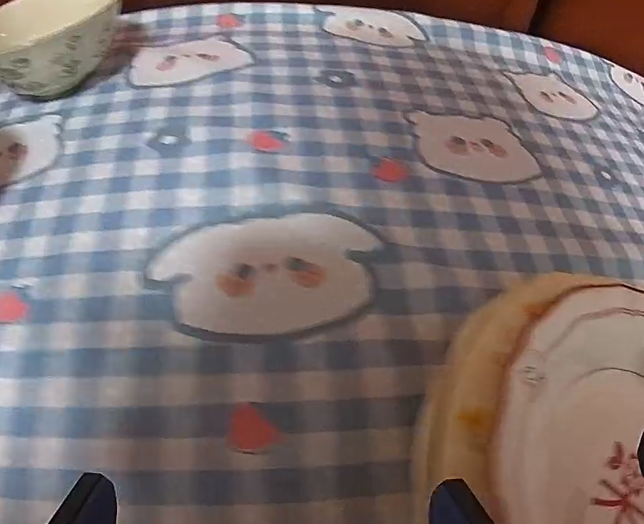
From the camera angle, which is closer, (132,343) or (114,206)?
(132,343)

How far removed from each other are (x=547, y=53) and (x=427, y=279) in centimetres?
38.2

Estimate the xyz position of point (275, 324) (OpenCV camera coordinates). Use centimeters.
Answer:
(-2.2, 2.9, 22.4)

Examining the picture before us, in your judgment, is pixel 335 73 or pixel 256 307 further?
pixel 335 73

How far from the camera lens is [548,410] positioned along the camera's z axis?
0.175 metres

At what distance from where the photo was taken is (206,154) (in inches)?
11.47

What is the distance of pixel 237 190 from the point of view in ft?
0.900

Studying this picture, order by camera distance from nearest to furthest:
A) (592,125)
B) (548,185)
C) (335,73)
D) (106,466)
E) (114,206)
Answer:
(106,466) < (114,206) < (548,185) < (335,73) < (592,125)

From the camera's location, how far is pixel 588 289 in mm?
195

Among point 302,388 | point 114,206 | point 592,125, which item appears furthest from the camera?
point 592,125

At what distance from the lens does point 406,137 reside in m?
0.328

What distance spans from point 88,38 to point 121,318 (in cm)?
20.9

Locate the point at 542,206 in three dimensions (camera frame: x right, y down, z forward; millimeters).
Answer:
(153, -44, 308)

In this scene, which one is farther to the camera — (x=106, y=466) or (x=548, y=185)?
(x=548, y=185)

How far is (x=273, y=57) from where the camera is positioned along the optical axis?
377 mm

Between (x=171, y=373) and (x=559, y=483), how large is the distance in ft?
0.581

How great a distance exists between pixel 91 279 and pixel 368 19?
0.371 m

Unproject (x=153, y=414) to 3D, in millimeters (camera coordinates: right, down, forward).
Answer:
(-73, 64, 189)

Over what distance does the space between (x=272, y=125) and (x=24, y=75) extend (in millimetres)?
180

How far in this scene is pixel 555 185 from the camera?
0.326 meters

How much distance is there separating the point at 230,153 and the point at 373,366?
16.1 centimetres

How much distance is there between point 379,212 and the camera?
10.93 inches

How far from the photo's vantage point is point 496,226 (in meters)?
0.287
